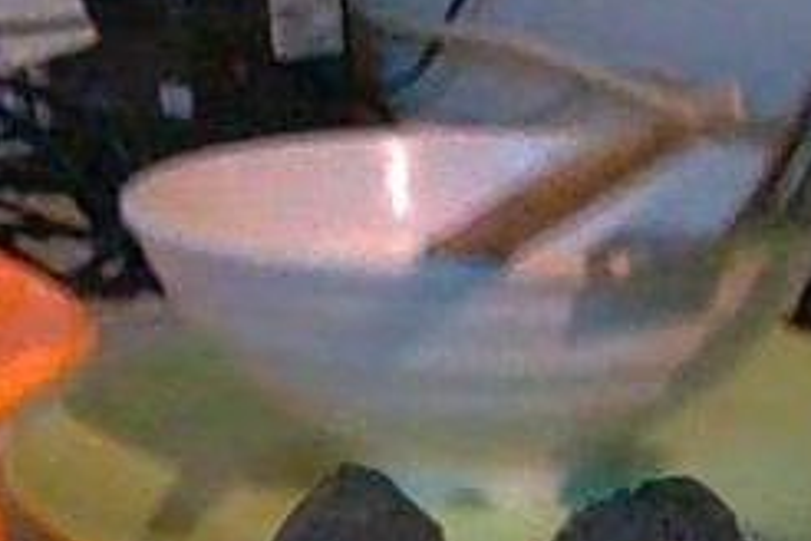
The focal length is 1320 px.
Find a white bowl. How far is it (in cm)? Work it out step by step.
Position in the image: (562, 367)
Opposite edges: (176, 303), (789, 303)
Size in pixels = 789 - 176 = 613 px
True size ≈ 12.4 cm
Depth = focal length × true size / size in pixels = 1320 × 12.4 / 613 = 26.7 cm
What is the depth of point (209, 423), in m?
0.331
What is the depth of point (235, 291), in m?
0.255
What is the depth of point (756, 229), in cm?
21.4
